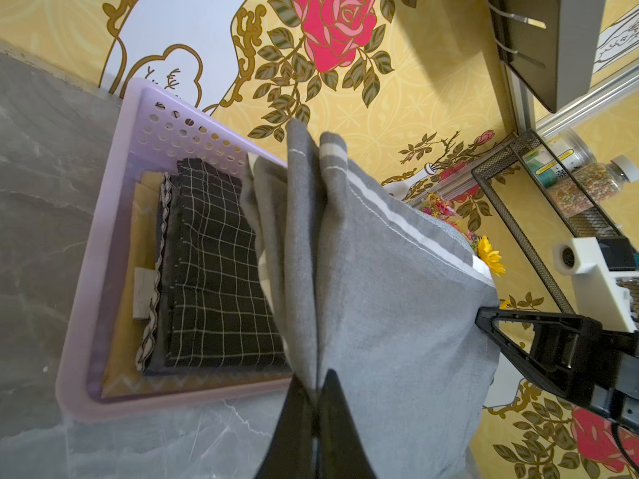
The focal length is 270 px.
**Looking at this photo, what's the depth of the spot at (452, 359), in mm?**
231

**the depth at the spot at (145, 318), in mm?**
203

**camera to the spot at (540, 434) distance pls
(in mm)**
579

